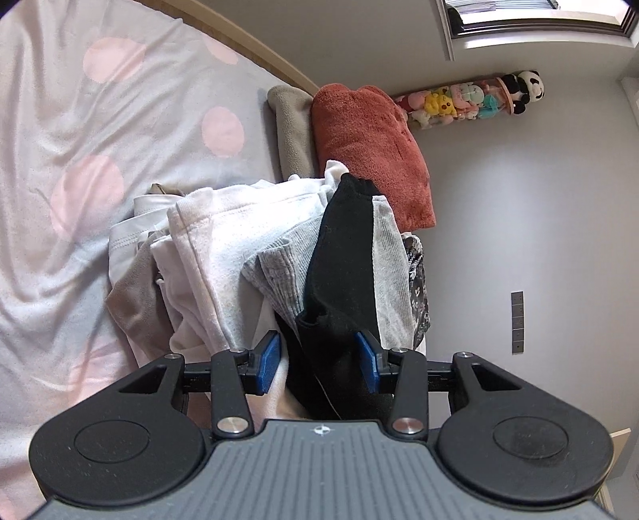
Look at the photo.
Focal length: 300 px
Prompt: Is the polka-dot bedsheet at (80,160) further away from the camera than pixel (288,42)? Yes or no?
Response: No

Prompt: How far away from the viewer does pixel (233,23) sit, in meters? Digits only.
Response: 0.911

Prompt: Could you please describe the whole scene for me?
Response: A gripper with two black jaws is held over a pile of clothes in white, grey and black, lying on a bed with pale bedding marked with pink dots. A rolled rust-red fabric item and a greyish-beige one lie just beyond the pile. In the background are a plain light wall, part of a window and a row of colourful plush toys.

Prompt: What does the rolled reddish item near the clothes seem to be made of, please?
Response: Soft, fluffy fabric

Prompt: What's the 3D distance the polka-dot bedsheet at (80,160) to the rust-red blanket at (372,148), in meters? Digits only.
Response: 0.361

Prompt: What's the camera's distance to the rust-red blanket at (372,148), in meters? Digits only.
Response: 0.398

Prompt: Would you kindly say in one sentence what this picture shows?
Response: The picture shows a two-jawed gripper reaching towards a heap of clothes on a bed in a room with light walls.

